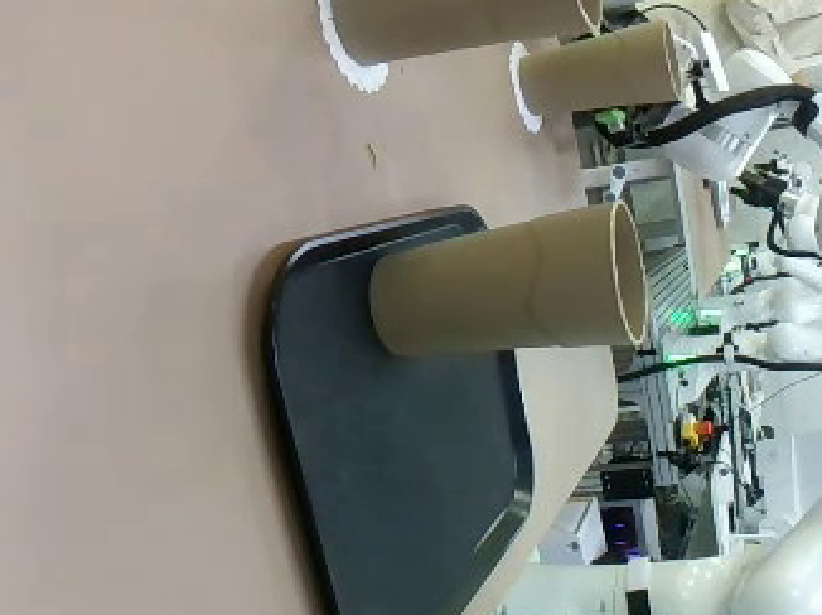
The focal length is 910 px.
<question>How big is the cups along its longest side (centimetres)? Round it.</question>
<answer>17cm.</answer>
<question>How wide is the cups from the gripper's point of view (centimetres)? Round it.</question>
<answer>7cm.</answer>
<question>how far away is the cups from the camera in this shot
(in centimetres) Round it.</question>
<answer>51cm.</answer>
